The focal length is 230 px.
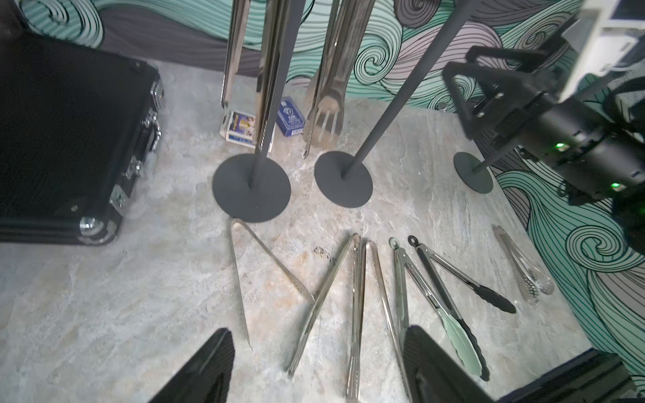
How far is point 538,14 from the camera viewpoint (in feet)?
1.912

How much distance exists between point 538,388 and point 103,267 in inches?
30.73

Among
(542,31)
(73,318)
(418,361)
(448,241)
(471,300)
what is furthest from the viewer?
(542,31)

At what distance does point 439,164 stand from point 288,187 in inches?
18.23

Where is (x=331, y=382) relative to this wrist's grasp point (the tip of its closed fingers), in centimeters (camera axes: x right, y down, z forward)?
(2.0, 19.8, 24.3)

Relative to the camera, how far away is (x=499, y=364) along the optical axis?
1.422ft

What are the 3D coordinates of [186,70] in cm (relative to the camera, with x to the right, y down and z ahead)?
(-29.4, -28.1, 50.1)

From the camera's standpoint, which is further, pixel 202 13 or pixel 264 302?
pixel 202 13

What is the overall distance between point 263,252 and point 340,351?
19.3cm

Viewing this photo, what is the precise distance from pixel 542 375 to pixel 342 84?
2.140 ft

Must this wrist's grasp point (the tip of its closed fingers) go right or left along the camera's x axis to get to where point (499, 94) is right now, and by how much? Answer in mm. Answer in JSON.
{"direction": "right", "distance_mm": 177}

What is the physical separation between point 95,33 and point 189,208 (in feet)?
1.319

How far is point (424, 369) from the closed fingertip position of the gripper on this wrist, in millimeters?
41

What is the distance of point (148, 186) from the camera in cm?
37.4

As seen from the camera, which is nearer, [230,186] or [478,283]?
[230,186]

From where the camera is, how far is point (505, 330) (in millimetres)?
471

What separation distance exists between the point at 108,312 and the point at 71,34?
1.689 ft

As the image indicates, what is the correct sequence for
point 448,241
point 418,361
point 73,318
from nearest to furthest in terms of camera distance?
point 418,361, point 73,318, point 448,241

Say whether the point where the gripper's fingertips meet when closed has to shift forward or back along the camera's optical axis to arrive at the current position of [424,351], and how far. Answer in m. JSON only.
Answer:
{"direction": "back", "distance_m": 0.018}

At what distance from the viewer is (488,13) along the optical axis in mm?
563

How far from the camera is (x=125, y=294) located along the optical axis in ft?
1.012

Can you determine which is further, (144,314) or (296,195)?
(296,195)

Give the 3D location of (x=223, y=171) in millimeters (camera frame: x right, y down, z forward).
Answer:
(-178, -60, 423)

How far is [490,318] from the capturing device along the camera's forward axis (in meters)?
0.474

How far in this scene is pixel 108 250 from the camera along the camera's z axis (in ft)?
1.054

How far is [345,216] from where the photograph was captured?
473 mm

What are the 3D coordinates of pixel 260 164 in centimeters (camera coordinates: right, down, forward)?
(-9.3, -6.1, 36.3)
